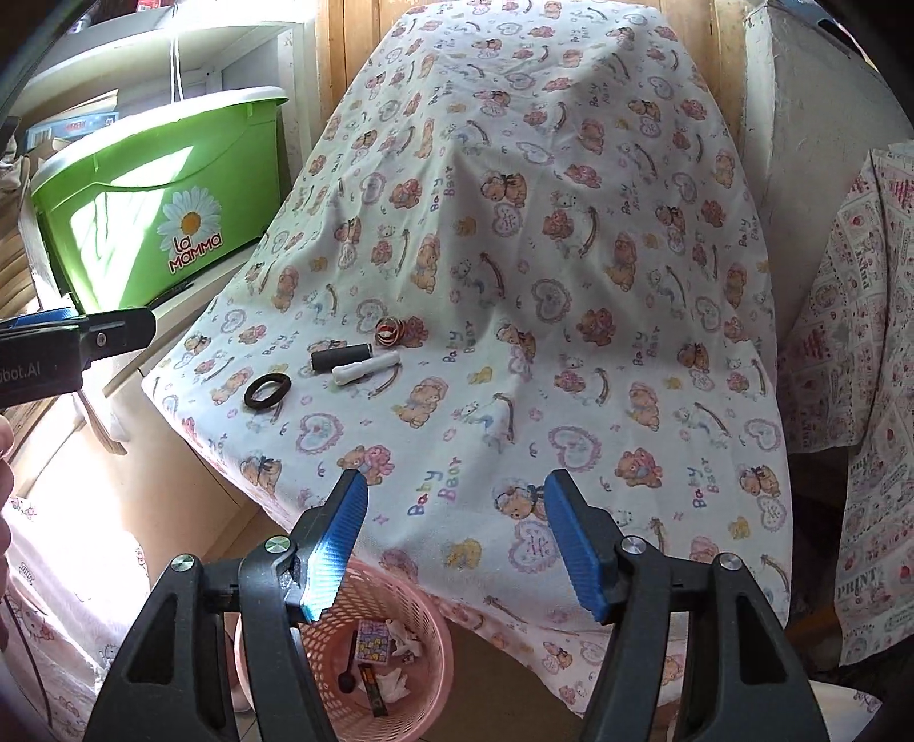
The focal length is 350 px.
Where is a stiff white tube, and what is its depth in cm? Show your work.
Position in the image: (344, 374)
Opposite edges: (333, 378), (399, 359)
Apparent size = sqrt((399 - 333)^2 + (378 - 359)^2) = 69 px
Actual size: about 5.2 cm
Distance = focal length * actual size / apparent size = 350 * 5.2 / 69 = 26.4 cm
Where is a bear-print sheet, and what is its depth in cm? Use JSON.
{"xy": [525, 181], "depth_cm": 23.8}
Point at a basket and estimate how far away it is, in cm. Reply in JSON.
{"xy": [369, 593], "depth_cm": 39.1}
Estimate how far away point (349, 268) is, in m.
0.317
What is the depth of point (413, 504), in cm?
17.5
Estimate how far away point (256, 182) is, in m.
0.440
